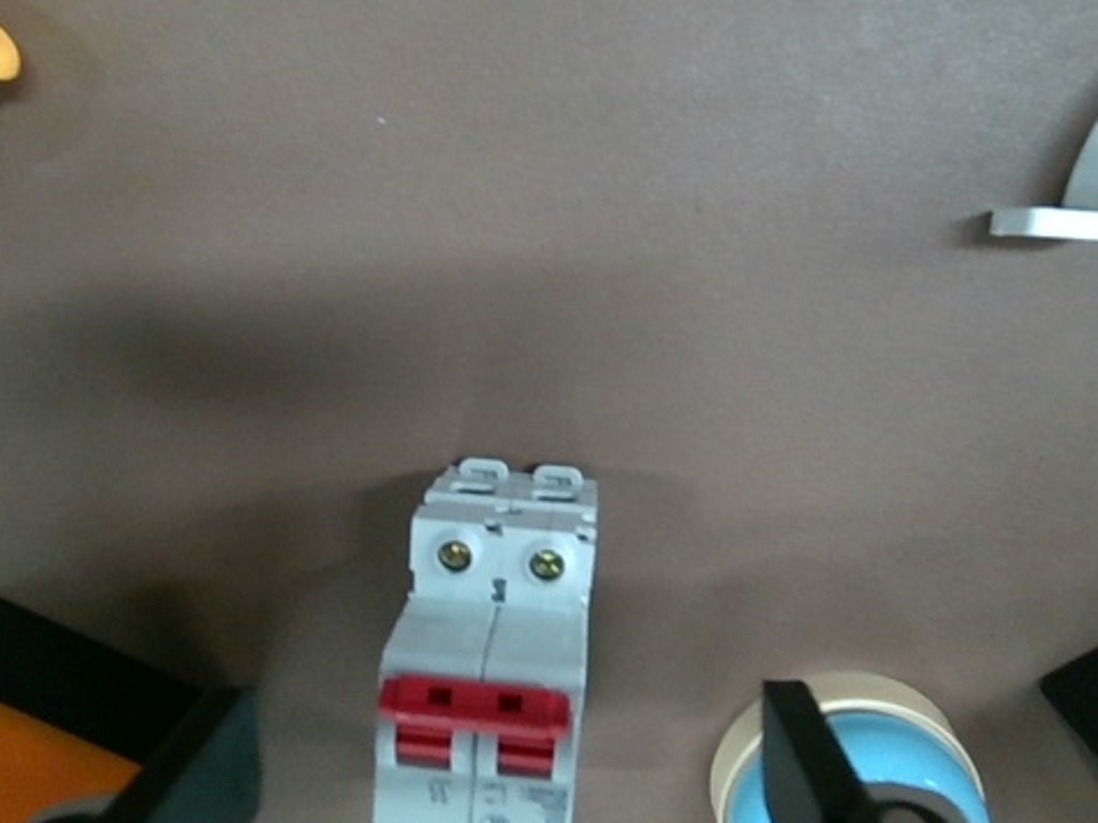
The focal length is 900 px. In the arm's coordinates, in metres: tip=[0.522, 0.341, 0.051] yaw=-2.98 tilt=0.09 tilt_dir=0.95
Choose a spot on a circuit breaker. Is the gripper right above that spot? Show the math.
Circuit breaker: pixel (487, 687)
Where the gripper would land: (509, 703)
Error right in the picture ≈ -0.002 m
Error up in the picture ≈ 0.010 m
Picture right, in the arm's axes = (cos(yaw), sin(yaw)) = (cos(-2.98), sin(-2.98)) = (-0.987, -0.161)
Picture up, in the arm's axes = (-sin(yaw), cos(yaw)) = (0.161, -0.987)
Move = error right × picture right + error up × picture up = -0.002 × (-0.987, -0.161) + 0.010 × (0.161, -0.987) = (0.004, -0.010) m
Goal = tip + move = (0.522, 0.341) + (0.004, -0.010) = (0.526, 0.331) m
Distance to move = √(0.004² + (-0.010)²) = 0.011 m
Lined up (within 0.02 m)? 0.011 < 0.02, so yes
